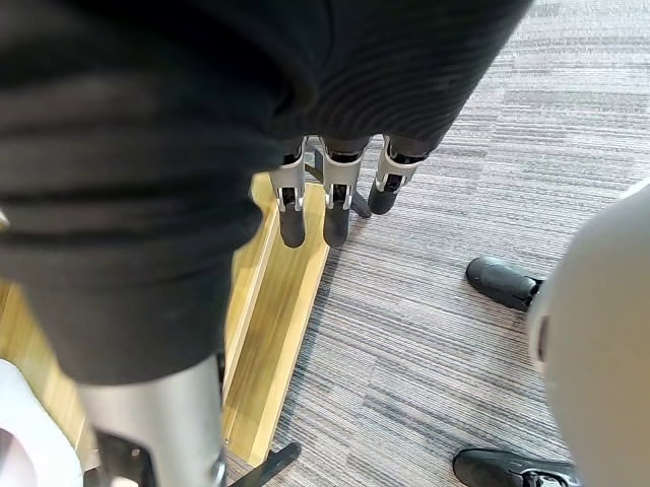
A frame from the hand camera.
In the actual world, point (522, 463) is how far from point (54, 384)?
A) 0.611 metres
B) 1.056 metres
A) 0.611 metres
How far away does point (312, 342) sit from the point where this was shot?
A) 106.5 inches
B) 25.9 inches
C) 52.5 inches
B) 25.9 inches
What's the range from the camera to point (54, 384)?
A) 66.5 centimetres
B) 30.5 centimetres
B) 30.5 centimetres
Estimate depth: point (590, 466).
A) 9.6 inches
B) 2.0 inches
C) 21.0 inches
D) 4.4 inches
D) 4.4 inches
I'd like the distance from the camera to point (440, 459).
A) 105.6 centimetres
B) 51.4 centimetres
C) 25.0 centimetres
B) 51.4 centimetres
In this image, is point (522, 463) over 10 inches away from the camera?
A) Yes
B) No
A) Yes
